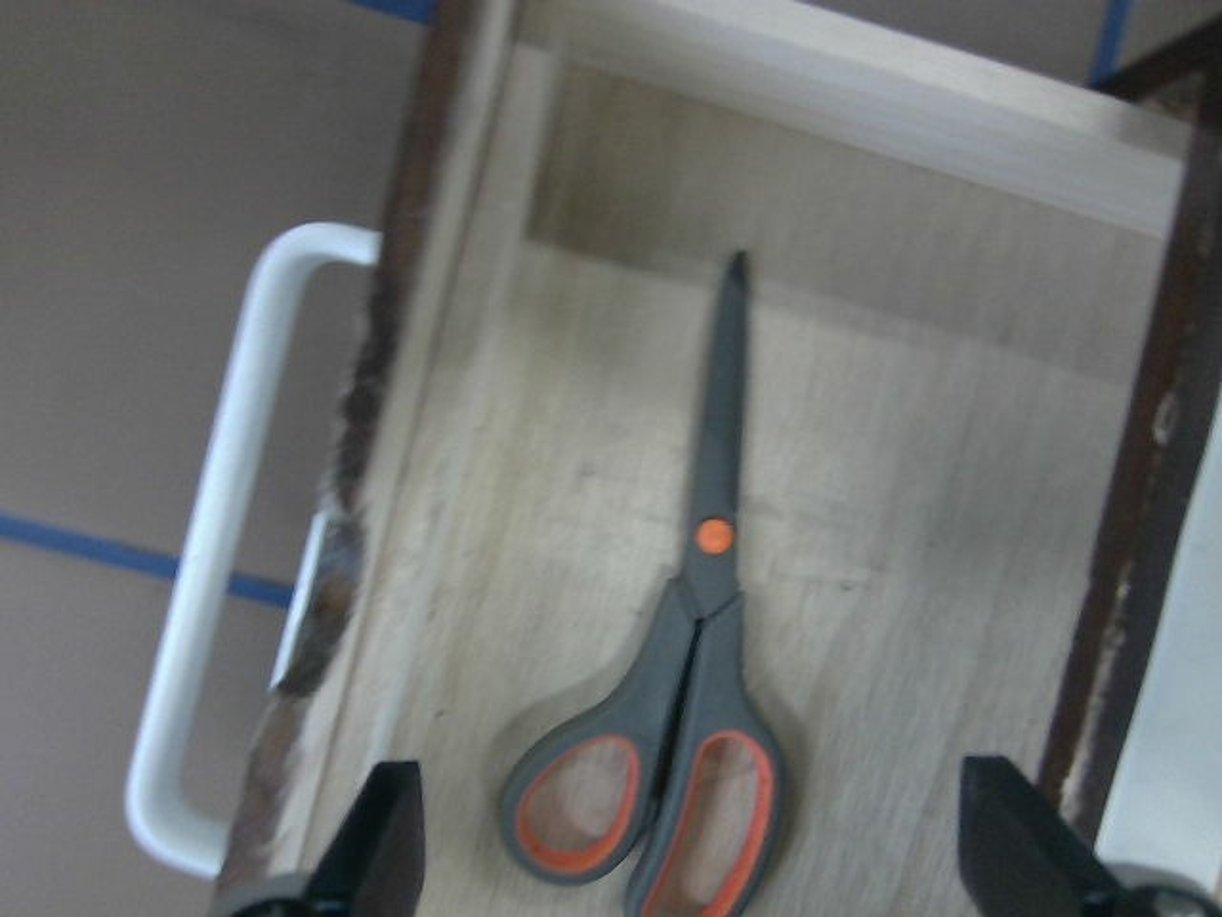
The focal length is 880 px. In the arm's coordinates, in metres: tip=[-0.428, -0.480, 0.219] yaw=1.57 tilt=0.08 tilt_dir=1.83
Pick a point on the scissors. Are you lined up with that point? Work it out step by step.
Scissors: pixel (680, 730)
Going straight down, the gripper lands at: (631, 627)
Error right in the image ≈ 0.014 m
Error up in the image ≈ -0.029 m
Image right, in the arm's axes = (cos(yaw), sin(yaw)) = (cos(1.57), sin(1.57)) = (0.001, 1.000)
Image up, in the arm's axes = (-sin(yaw), cos(yaw)) = (-1.000, 0.001)
Move = error right · image right + error up · image up = 0.014 · (0.001, 1.000) + (-0.029) · (-1.000, 0.001) = (0.029, 0.014) m
Goal = tip + move = (-0.428, -0.480) + (0.029, 0.014) = (-0.399, -0.466) m
Length of the move = √(0.029² + 0.014²) = 0.032 m
Lined up (within 0.02 m)? 0.032 ≥ 0.02, so no
